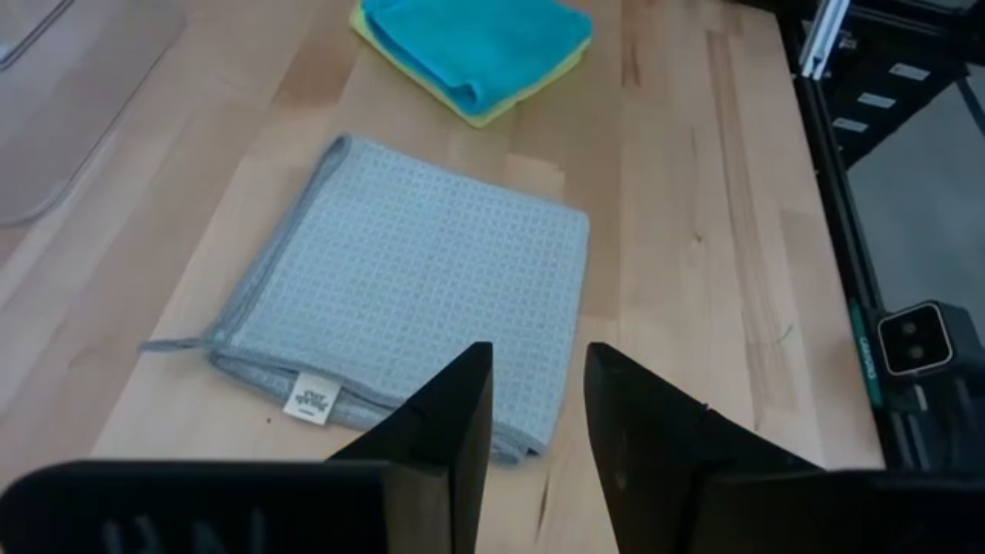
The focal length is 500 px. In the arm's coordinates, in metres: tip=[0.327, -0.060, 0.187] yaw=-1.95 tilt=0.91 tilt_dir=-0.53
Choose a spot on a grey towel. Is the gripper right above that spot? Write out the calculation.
Grey towel: at (417, 293)
Going straight down, the gripper lands at: (452, 498)
Gap right in the image ≈ -0.029 m
Gap up in the image ≈ 0.123 m
Image right, in the arm's axes = (cos(yaw), sin(yaw)) = (cos(-1.95), sin(-1.95)) = (-0.370, -0.929)
Image up, in the arm's axes = (-sin(yaw), cos(yaw)) = (0.929, -0.370)
Move = gap right × image right + gap up × image up = -0.029 × (-0.370, -0.929) + 0.123 × (0.929, -0.370) = (0.125, -0.019) m
New position = tip + move = (0.327, -0.060) + (0.125, -0.019) = (0.452, -0.079) m
Distance to move = √(0.125² + (-0.019)²) = 0.126 m
Lined up (within 0.02 m)? 0.126 ≥ 0.02, so no
